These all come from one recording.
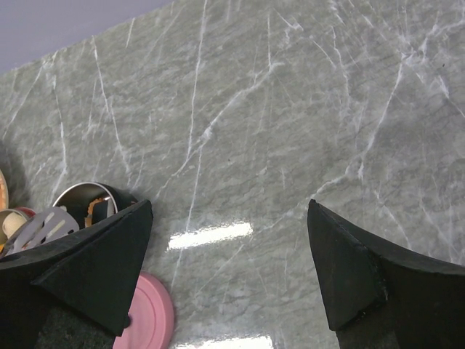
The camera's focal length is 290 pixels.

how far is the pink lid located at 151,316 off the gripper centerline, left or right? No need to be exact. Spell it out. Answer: Left one hundred five millimetres.
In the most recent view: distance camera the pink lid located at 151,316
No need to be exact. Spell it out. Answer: Three hundred sixty-two millimetres.
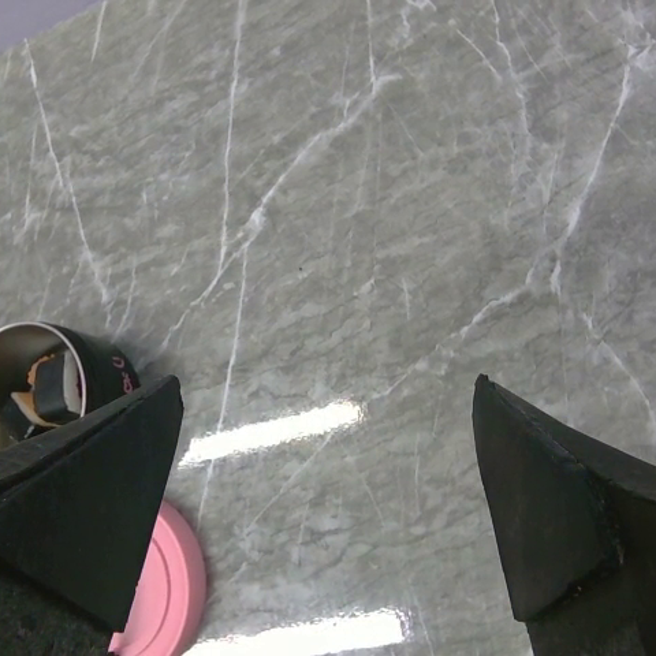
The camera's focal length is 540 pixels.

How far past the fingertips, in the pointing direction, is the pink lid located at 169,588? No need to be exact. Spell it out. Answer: Eight millimetres.
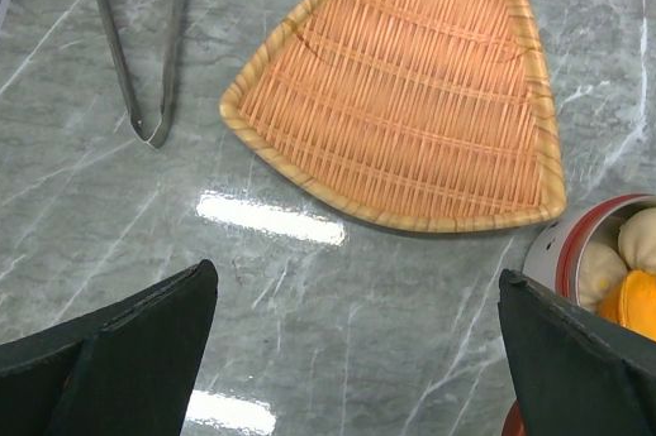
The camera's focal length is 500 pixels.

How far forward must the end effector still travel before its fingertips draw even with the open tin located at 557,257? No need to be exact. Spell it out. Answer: Ninety-four millimetres.
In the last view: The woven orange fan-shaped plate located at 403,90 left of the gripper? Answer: No.
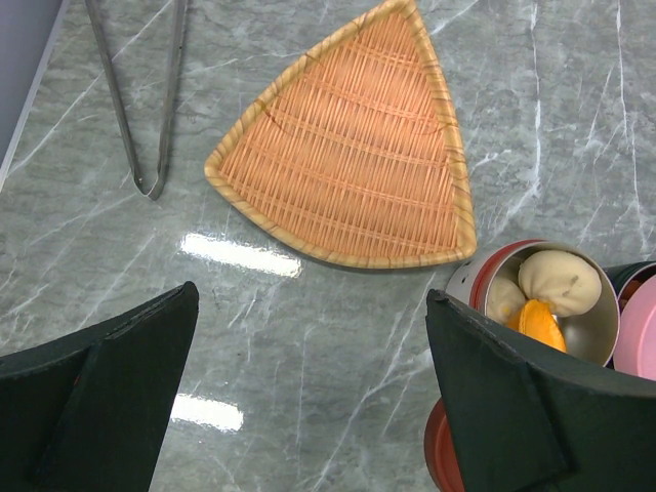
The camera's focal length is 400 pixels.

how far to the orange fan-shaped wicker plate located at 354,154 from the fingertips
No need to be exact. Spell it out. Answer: Two hundred forty-one millimetres.
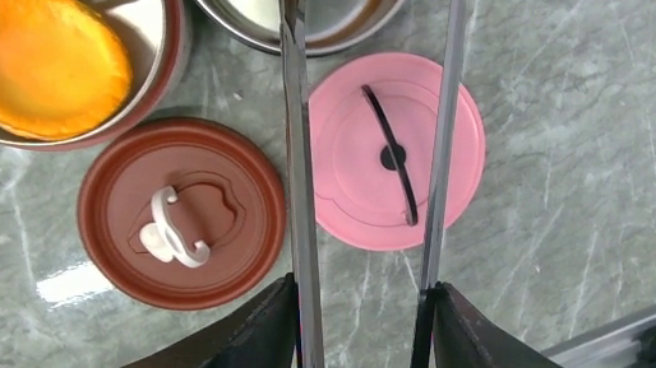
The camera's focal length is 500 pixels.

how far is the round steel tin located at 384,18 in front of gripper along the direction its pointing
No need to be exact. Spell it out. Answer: One hundred forty-seven millimetres.
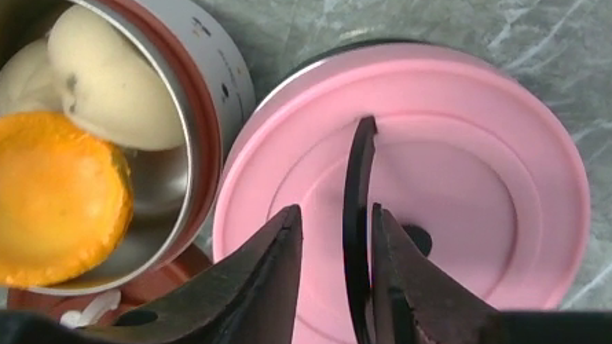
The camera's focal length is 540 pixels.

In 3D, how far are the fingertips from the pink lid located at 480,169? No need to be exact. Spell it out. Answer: Forty-nine millimetres.
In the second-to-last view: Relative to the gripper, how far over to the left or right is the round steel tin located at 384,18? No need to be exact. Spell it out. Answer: Right four millimetres.
